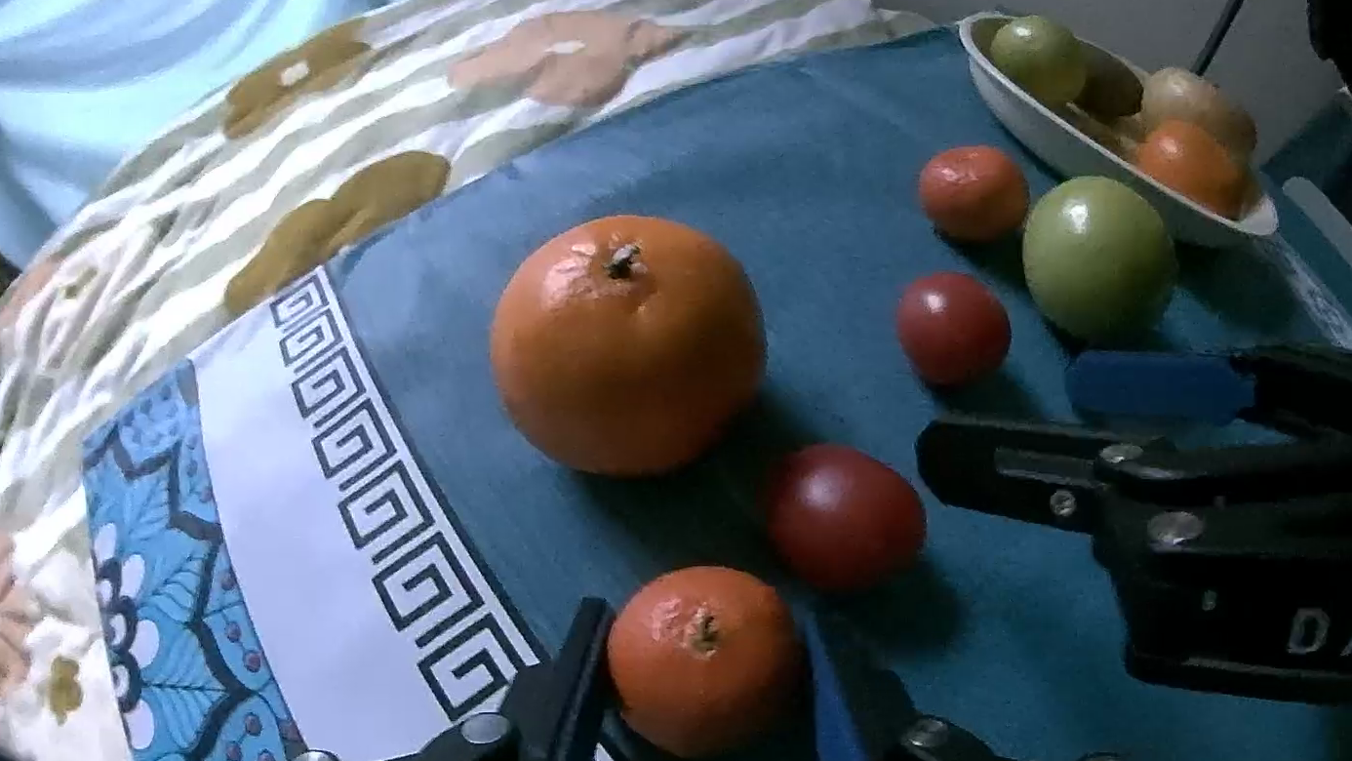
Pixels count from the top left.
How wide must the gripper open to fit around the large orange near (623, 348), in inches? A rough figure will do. ~2 inches
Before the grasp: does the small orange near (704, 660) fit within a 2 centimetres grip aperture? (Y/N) N
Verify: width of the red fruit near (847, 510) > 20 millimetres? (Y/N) Y
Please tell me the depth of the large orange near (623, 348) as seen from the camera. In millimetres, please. ~109 millimetres
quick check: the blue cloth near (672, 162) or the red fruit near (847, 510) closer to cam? the red fruit
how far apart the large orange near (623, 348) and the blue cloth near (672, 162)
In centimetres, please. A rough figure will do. ~13 centimetres
